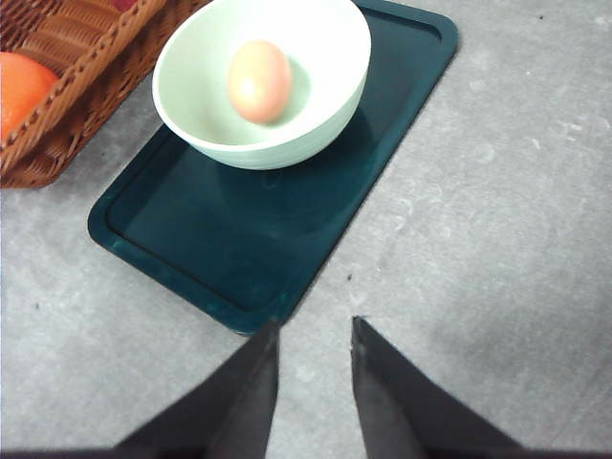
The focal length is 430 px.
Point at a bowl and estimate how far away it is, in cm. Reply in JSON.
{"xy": [321, 35], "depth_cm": 28.9}
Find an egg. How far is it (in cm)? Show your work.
Location: (260, 71)
Endpoints: (259, 40), (259, 122)
Span in pixels = 122 - 40 = 82 px
Physical span ≈ 5.4 cm
Depth = focal length × physical span / span in pixels = 430 × 5.4 / 82 = 28.3 cm
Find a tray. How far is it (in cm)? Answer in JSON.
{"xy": [239, 241], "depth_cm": 27.4}
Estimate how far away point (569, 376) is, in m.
0.215
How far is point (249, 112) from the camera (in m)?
0.287
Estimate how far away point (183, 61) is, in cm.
28.3
